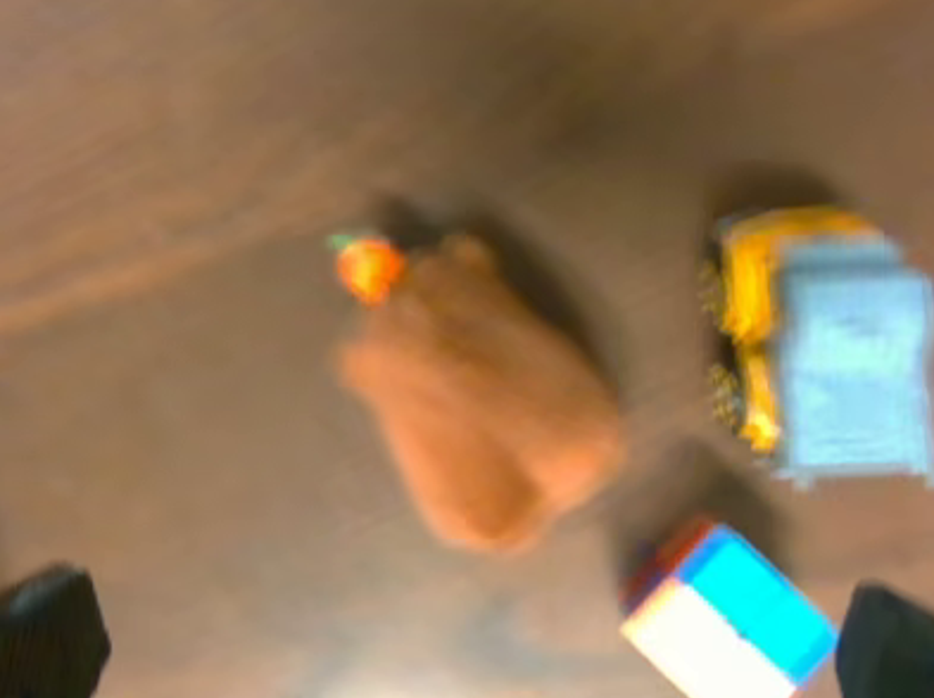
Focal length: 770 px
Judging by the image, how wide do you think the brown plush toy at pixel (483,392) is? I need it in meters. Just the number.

0.071

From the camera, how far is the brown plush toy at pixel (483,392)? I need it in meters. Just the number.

0.259

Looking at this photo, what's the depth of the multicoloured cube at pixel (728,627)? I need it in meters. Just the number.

0.261

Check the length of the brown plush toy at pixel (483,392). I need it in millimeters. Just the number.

106

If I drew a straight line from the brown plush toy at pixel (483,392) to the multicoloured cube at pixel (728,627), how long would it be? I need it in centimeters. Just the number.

11.6

